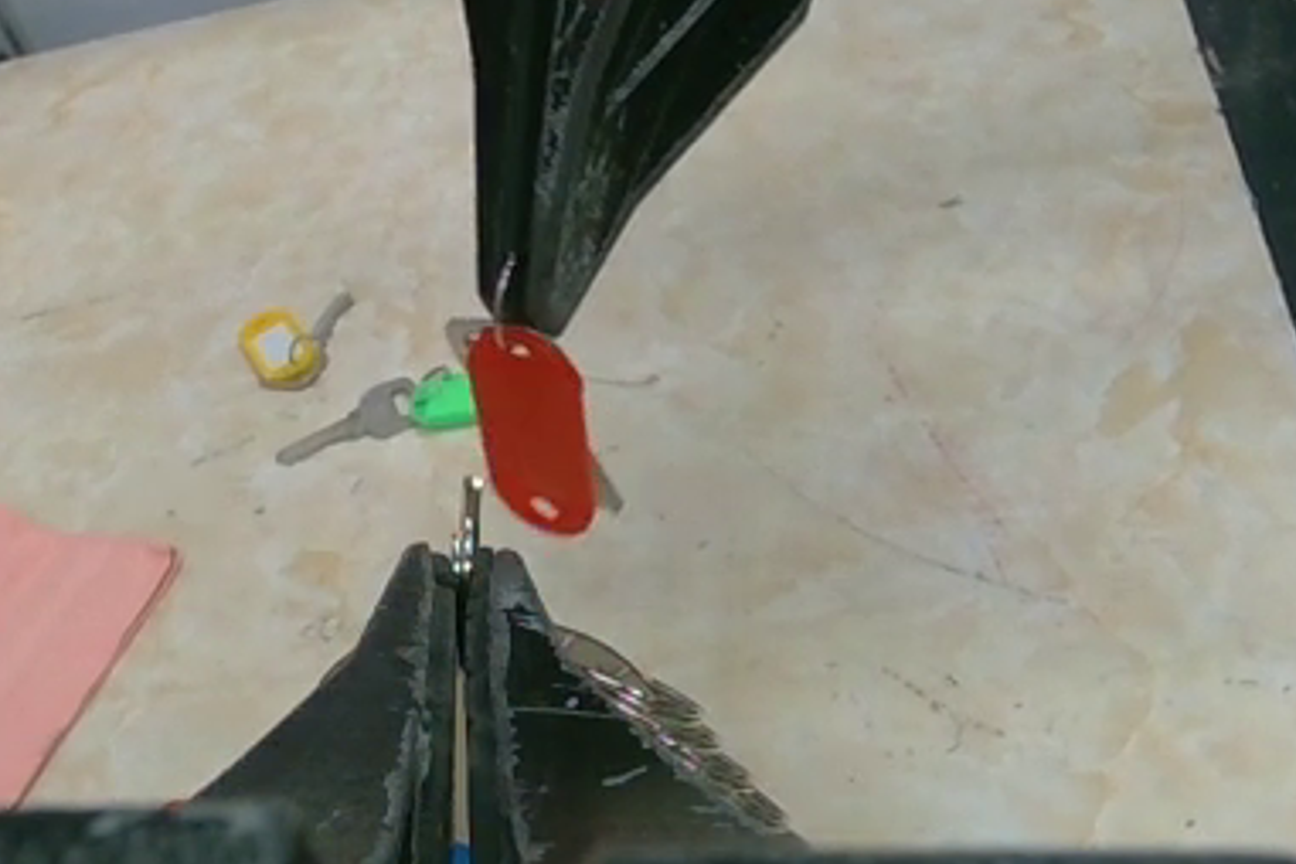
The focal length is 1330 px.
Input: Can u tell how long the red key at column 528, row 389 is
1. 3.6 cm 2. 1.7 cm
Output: 1. 3.6 cm
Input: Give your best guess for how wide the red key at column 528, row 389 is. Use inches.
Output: 0.7 in
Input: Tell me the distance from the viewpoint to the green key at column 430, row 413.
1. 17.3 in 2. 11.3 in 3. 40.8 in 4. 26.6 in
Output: 1. 17.3 in
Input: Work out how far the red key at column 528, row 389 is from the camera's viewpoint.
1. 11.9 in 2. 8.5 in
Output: 2. 8.5 in
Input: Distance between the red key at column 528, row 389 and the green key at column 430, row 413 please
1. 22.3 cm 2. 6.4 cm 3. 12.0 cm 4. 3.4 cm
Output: 1. 22.3 cm
